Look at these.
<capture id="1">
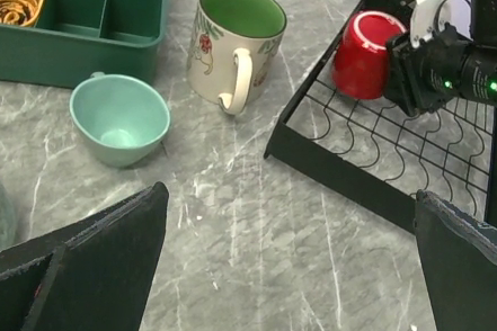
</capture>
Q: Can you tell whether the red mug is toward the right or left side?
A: Right.
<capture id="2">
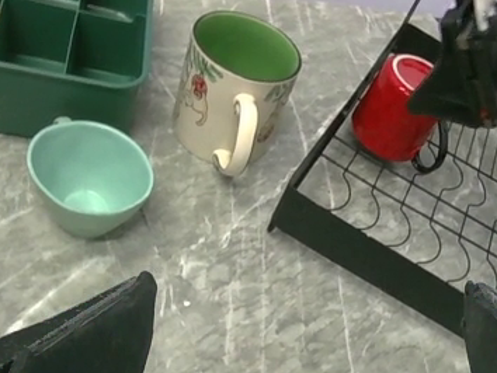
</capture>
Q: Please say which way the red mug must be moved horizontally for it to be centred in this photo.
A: Left.
